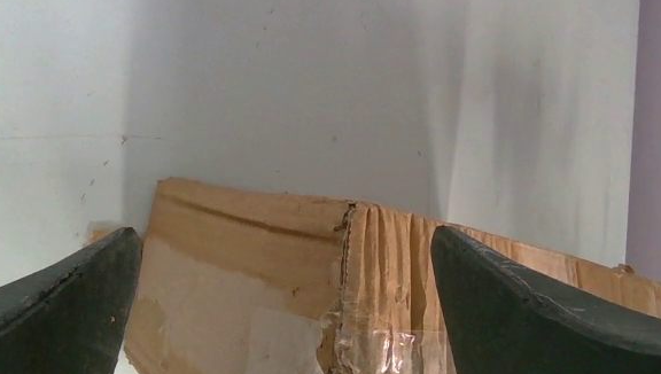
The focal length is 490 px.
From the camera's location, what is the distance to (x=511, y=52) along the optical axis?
0.585 metres

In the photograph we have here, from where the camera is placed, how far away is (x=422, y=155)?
1.654 feet

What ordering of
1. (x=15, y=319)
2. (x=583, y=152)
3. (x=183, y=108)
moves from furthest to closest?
(x=583, y=152) > (x=183, y=108) > (x=15, y=319)

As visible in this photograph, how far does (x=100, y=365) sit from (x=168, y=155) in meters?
0.249

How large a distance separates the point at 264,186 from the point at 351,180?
0.090 m

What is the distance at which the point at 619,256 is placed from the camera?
76.8 cm

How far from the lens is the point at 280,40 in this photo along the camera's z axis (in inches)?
15.70

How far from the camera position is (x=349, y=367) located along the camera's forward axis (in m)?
0.181

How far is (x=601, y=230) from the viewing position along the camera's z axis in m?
0.732

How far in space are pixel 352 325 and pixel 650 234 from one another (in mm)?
796

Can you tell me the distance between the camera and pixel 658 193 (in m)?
0.799

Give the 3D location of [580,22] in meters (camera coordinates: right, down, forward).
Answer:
(0.330, -0.219, 0.673)

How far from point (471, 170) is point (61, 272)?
19.60 inches

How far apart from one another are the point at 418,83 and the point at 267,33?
17.4cm

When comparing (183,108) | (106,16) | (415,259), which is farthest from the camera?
(183,108)

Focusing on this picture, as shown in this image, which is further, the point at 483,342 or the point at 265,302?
the point at 265,302

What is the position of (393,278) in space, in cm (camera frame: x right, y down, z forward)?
(2.4, 3.5, 19.5)

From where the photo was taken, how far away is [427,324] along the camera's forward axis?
20.5cm

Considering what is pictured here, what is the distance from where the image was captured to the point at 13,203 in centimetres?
29.0

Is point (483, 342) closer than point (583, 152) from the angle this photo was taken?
Yes

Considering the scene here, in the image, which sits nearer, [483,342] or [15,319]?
[15,319]

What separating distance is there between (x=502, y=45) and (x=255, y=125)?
335mm

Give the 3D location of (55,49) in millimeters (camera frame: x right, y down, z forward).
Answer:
(-175, -88, 299)
